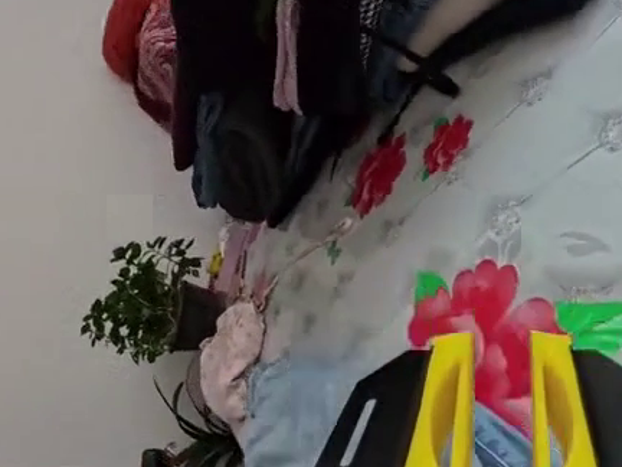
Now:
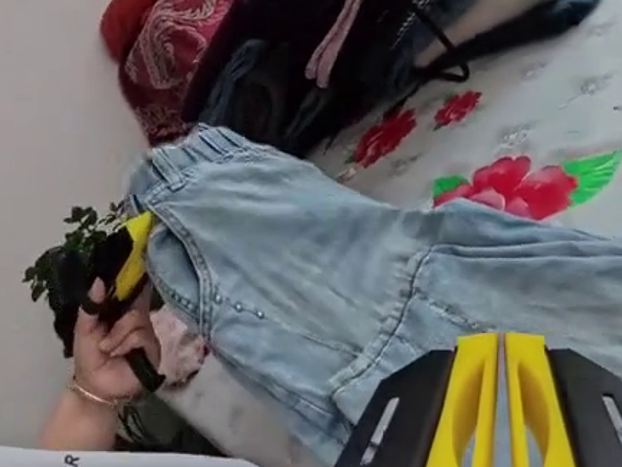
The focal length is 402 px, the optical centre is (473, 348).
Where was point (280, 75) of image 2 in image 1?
[253, 116]
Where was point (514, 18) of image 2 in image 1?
[501, 0]
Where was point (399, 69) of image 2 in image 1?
[382, 79]
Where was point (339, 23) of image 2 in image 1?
[282, 57]
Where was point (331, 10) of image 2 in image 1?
[271, 41]
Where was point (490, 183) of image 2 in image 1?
[472, 303]
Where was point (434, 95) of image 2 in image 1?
[425, 116]
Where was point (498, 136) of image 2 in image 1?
[486, 214]
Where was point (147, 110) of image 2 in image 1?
[171, 124]
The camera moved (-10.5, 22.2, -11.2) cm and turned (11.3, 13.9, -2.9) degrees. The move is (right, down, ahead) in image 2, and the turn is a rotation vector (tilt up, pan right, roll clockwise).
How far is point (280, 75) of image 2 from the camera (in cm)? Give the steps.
Same point in image 1: (253, 116)
Lens distortion: too large to triangulate
Estimated depth ≈ 62.1 cm
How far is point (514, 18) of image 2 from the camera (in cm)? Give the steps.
Same point in image 1: (501, 0)
Lens distortion: too large to triangulate
Estimated depth ≈ 52.2 cm
